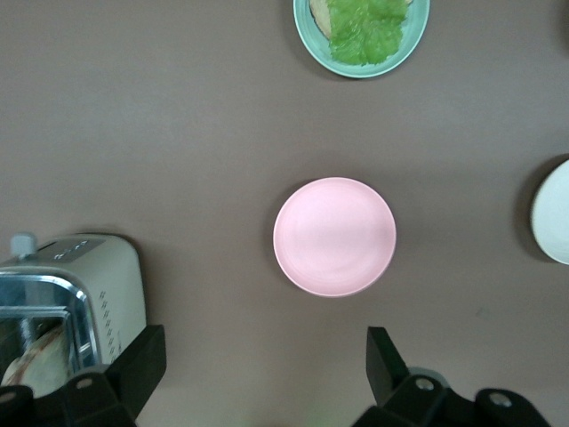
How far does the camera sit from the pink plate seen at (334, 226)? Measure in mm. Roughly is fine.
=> About 576 mm.
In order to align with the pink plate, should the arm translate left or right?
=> Right!
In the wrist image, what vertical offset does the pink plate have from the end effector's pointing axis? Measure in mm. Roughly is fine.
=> 11 mm up.
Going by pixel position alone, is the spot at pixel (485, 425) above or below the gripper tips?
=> Below.
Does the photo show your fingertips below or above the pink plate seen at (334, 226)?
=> Below.
